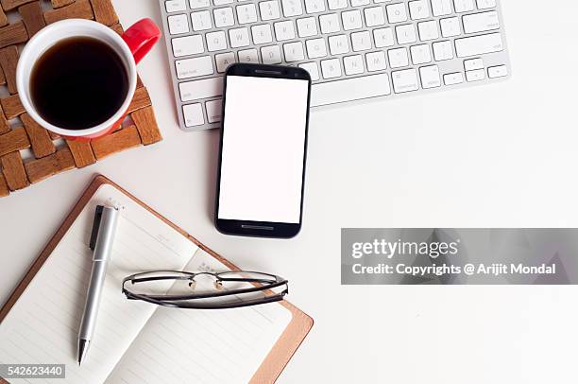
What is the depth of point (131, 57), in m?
0.610
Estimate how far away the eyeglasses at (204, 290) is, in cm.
71.4
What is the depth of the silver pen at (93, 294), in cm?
69.9
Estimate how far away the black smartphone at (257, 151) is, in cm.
72.9
